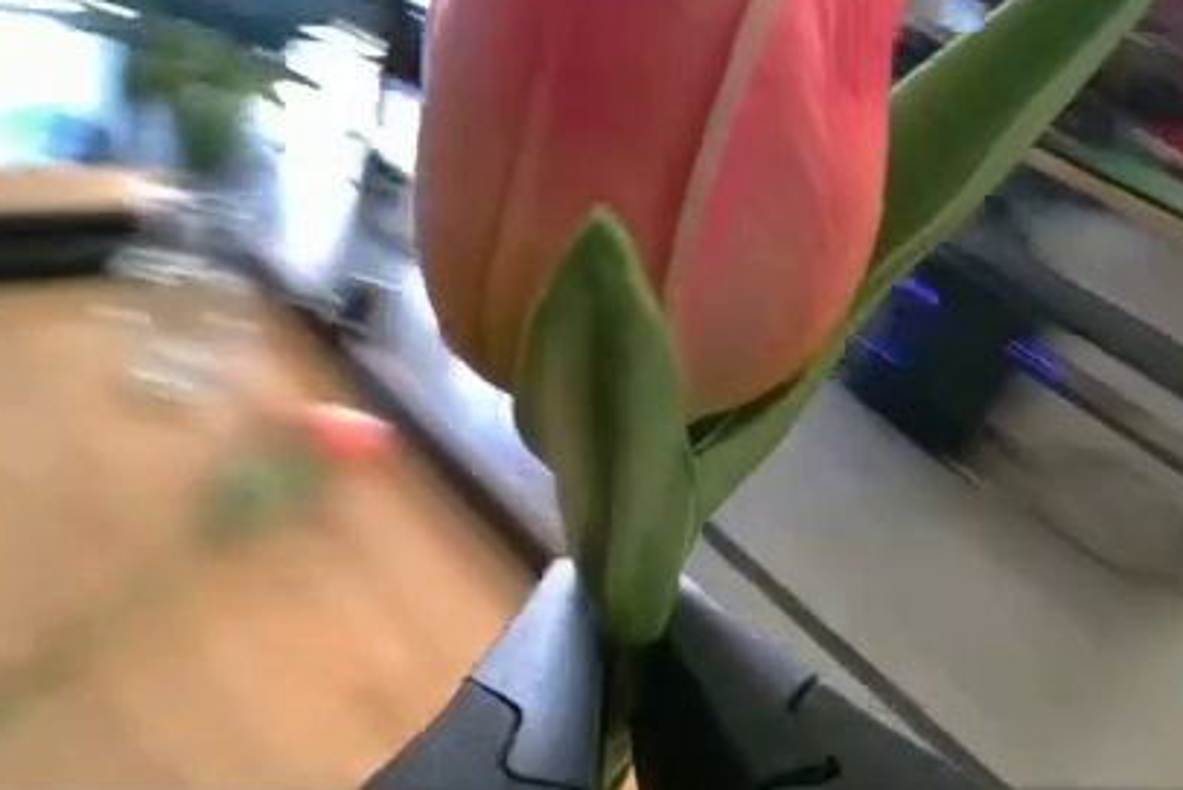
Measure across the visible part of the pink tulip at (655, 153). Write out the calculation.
Physical size ≈ 4.3 cm
Endpoints: (423, 134), (882, 173)
Apparent size = √((882 − 423)² + (173 − 134)²) = 461 px
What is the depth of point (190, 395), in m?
0.629
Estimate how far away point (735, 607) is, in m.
2.125
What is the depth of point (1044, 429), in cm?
302.0
